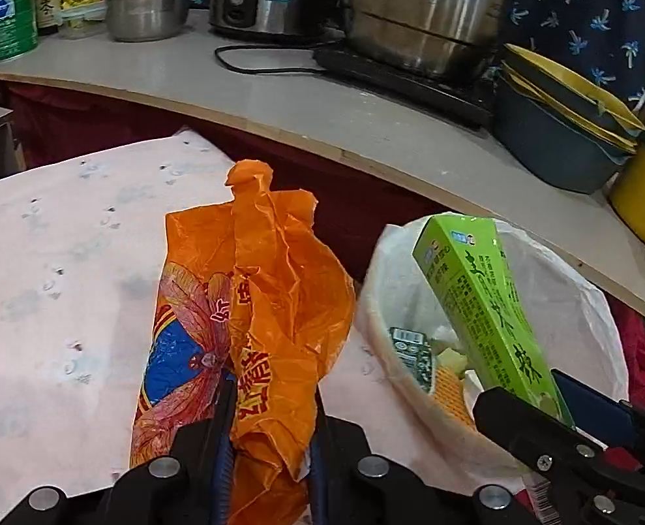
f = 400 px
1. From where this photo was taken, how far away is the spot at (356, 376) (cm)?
23.9 cm
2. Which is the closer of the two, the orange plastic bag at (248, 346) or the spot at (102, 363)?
the orange plastic bag at (248, 346)
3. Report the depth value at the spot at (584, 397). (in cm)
14.7 cm
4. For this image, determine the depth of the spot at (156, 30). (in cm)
63.4 cm
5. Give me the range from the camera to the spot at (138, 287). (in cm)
26.1 cm
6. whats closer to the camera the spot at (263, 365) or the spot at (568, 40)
the spot at (263, 365)
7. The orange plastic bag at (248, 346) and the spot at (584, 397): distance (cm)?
15.1 cm
